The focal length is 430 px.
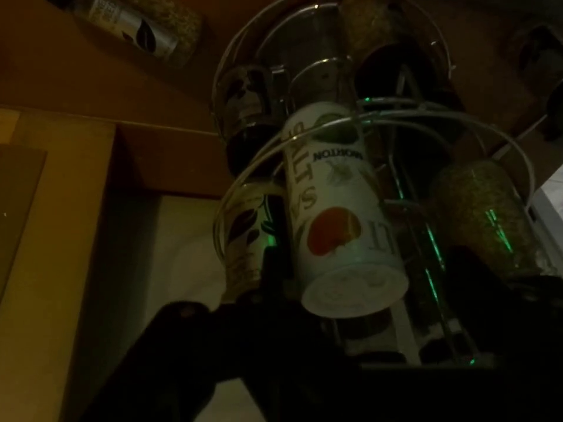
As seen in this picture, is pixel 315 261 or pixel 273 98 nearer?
pixel 315 261

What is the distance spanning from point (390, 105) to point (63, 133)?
0.901ft

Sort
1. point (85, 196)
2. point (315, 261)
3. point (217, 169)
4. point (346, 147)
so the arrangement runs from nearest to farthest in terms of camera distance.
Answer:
point (315, 261)
point (346, 147)
point (85, 196)
point (217, 169)

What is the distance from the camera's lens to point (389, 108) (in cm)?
21.0

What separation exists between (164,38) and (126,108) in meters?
0.107

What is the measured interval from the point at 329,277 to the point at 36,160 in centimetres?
28.1

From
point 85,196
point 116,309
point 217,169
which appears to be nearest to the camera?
point 85,196

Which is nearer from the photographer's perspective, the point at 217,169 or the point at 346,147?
the point at 346,147

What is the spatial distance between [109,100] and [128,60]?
0.143 ft

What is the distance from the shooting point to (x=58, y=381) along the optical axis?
255 millimetres

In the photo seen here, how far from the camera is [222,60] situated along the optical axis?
0.293m

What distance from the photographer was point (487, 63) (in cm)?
36.0

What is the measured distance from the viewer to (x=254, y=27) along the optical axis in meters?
0.315

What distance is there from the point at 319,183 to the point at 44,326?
206mm

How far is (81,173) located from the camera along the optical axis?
340 mm

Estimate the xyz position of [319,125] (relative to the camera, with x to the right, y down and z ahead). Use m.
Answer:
(0.016, -0.037, 0.186)

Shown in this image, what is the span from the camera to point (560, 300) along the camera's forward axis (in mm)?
171

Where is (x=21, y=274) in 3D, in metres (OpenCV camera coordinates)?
(-0.169, 0.041, 0.283)

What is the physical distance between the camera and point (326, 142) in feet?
0.602

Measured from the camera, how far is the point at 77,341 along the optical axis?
0.274 m

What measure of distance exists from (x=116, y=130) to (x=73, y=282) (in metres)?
0.148

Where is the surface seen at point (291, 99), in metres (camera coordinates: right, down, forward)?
(0.008, -0.082, 0.315)
